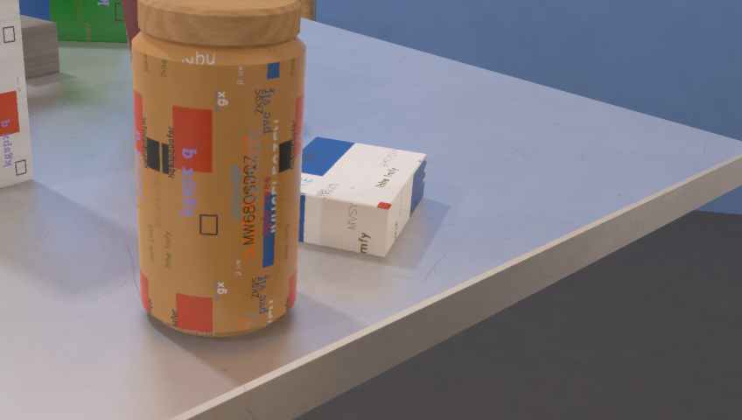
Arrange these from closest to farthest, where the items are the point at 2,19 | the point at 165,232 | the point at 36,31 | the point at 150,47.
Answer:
the point at 150,47 < the point at 165,232 < the point at 2,19 < the point at 36,31

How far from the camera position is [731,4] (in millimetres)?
2815

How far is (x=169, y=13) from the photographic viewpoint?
0.34 metres

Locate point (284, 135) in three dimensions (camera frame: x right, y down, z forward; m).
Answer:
(-0.035, -0.031, 0.368)

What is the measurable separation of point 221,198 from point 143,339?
7.6cm

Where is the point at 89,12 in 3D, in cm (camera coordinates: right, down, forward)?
(-26.7, -18.7, 85.6)

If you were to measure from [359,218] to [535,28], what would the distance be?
2549 mm

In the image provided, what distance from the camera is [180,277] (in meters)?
0.38

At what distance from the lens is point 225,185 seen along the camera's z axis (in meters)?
0.36

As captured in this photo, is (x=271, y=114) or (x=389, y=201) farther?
(x=389, y=201)

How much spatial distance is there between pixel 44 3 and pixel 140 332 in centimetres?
55.5

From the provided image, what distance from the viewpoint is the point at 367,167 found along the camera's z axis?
1.704 ft

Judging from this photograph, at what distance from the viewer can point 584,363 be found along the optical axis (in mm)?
2134

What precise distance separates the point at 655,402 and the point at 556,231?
5.322ft

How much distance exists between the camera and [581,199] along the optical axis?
0.58 m

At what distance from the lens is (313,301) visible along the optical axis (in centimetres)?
43.0

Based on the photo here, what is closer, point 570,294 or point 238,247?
point 238,247

